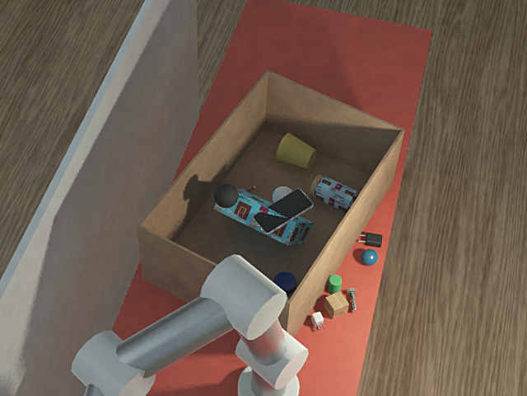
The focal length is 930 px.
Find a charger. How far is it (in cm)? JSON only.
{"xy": [372, 239], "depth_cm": 236.7}
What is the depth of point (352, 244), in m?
2.362
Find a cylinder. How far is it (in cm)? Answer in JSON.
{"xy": [286, 281], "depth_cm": 227.6}
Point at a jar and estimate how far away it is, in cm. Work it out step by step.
Pixel: (333, 193)
Edges: (328, 204), (338, 182)
Span in the image = sqrt((338 - 328)^2 + (204 - 182)^2) = 24 px
Real span ≈ 6.2 cm
Depth = focal length * real span / span in the image = 930 * 6.2 / 24 = 240.2 cm
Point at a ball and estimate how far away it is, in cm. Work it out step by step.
Pixel: (226, 195)
Edges: (214, 195), (238, 195)
Span in the image = 238 - 214 = 24 px
Real span ≈ 5.7 cm
Depth = focal length * real span / span in the image = 930 * 5.7 / 24 = 220.9 cm
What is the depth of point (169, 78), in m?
2.942
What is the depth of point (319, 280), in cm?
218.3
